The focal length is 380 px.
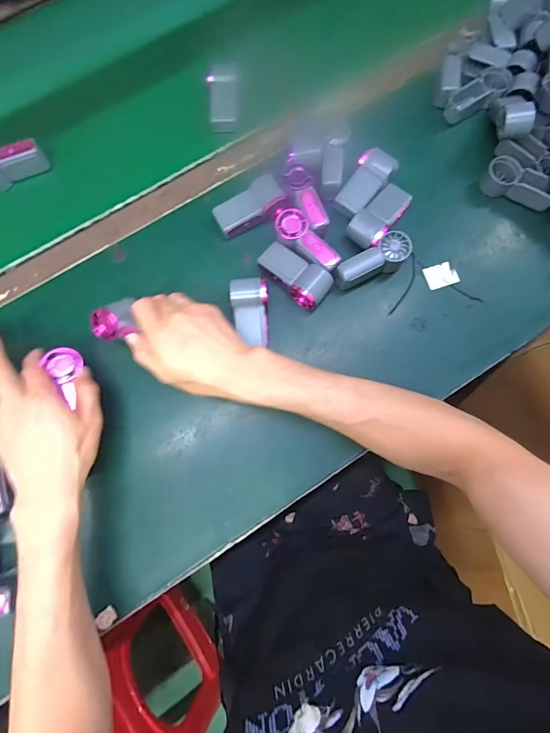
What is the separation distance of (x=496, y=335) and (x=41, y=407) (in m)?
0.52

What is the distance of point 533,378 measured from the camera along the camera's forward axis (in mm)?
457

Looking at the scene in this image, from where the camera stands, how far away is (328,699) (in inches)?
13.35

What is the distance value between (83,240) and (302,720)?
0.57 metres

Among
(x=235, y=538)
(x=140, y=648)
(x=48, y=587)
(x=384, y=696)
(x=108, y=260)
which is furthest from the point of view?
(x=140, y=648)

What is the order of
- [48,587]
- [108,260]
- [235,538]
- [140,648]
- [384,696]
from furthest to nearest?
1. [140,648]
2. [108,260]
3. [235,538]
4. [48,587]
5. [384,696]

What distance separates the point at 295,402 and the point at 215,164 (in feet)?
1.20

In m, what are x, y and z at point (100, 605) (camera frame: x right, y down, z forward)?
(-0.190, 0.259, 0.433)

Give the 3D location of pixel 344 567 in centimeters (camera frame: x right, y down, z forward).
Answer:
(9.0, 25.8, 50.5)

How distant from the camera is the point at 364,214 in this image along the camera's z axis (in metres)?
0.47

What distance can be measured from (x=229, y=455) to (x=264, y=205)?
31.4cm

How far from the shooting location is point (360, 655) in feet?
1.22

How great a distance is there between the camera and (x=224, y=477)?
460mm

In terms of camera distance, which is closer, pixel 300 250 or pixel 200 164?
pixel 300 250

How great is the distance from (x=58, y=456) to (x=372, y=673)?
0.33 metres

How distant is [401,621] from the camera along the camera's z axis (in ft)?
1.16

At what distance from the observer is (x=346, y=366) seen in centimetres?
48.0

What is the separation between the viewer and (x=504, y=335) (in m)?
0.48

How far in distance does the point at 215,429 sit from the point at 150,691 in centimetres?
100.9

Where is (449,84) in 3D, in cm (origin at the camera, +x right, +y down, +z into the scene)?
(23.5, -38.1, 49.2)

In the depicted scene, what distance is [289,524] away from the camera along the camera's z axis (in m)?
0.54

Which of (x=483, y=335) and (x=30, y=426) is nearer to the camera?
(x=30, y=426)

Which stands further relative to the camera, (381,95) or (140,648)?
(140,648)
